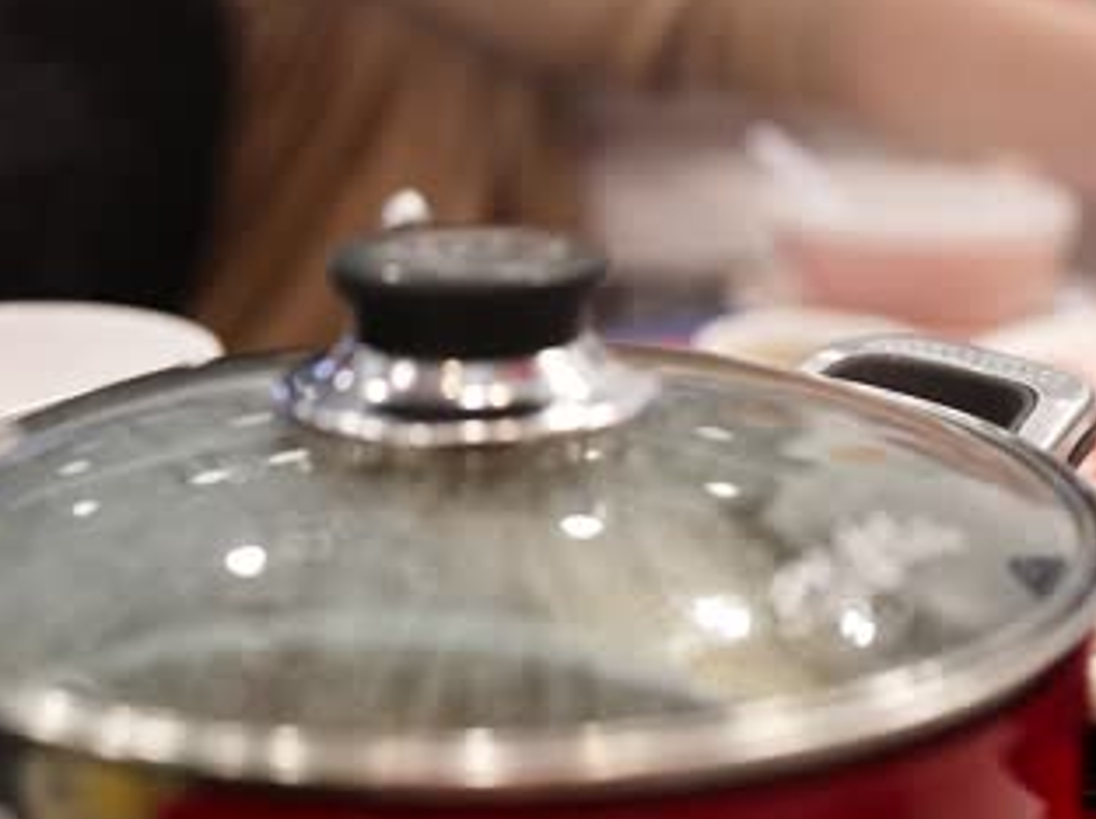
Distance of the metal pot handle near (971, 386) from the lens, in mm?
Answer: 759
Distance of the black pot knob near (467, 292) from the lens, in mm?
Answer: 660
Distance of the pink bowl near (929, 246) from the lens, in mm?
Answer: 1127
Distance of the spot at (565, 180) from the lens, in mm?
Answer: 1433
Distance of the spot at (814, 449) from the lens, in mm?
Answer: 691
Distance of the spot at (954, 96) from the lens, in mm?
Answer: 1374
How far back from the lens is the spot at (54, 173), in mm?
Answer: 1230
